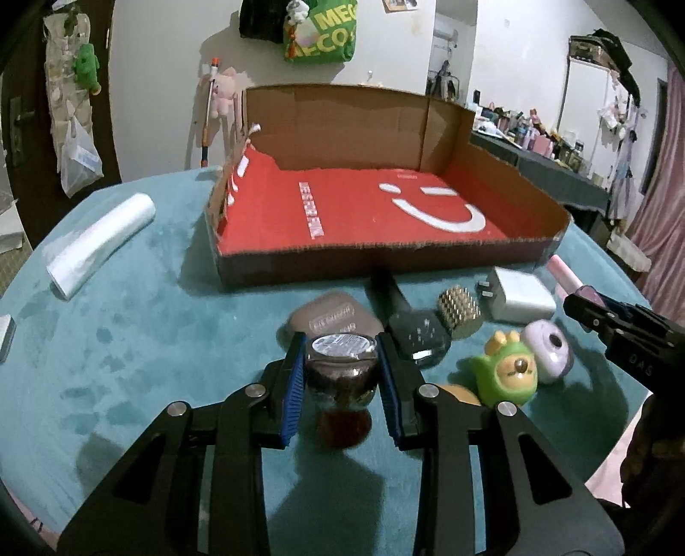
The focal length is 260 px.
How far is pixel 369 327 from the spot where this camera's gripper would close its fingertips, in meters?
0.029

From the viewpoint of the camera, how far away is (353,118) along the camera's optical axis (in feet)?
1.155

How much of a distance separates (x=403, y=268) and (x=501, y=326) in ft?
0.309

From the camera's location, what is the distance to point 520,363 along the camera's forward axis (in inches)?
4.58

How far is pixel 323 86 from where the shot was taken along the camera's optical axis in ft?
1.020

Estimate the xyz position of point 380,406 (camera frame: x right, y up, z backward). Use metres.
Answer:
(0.022, -0.074, -0.131)

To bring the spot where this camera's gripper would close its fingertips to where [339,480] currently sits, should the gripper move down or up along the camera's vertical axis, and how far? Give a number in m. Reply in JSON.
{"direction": "down", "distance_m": 0.064}

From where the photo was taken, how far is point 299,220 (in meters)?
0.267

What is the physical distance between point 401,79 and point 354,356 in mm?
1503

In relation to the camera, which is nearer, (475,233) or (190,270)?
(190,270)

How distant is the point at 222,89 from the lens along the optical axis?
0.905 m

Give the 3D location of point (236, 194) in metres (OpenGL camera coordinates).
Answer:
(-0.103, 0.078, -0.240)

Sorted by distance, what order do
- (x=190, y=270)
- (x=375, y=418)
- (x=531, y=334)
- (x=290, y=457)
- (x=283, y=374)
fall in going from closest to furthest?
(x=283, y=374) → (x=290, y=457) → (x=375, y=418) → (x=531, y=334) → (x=190, y=270)

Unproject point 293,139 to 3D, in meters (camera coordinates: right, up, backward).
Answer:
(-0.070, 0.199, -0.355)

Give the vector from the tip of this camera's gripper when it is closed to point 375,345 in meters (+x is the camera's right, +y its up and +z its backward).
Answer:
(0.015, 0.004, 0.022)

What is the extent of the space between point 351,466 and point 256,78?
1.407 meters

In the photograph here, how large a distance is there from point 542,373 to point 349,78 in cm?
141.1

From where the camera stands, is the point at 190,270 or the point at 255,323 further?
the point at 190,270

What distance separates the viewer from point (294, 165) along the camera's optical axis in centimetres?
38.2

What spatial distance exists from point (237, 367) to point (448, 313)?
5.50 inches

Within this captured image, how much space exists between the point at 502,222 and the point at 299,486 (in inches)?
14.33

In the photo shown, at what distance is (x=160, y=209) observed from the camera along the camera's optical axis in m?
0.282

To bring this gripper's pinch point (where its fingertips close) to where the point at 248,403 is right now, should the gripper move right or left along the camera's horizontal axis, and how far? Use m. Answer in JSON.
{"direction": "left", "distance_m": 0.027}

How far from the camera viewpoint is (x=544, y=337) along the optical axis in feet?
0.468

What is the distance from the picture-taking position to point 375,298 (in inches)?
7.62

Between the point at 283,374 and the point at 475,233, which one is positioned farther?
the point at 475,233

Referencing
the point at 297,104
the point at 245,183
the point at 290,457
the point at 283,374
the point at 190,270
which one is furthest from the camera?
the point at 297,104
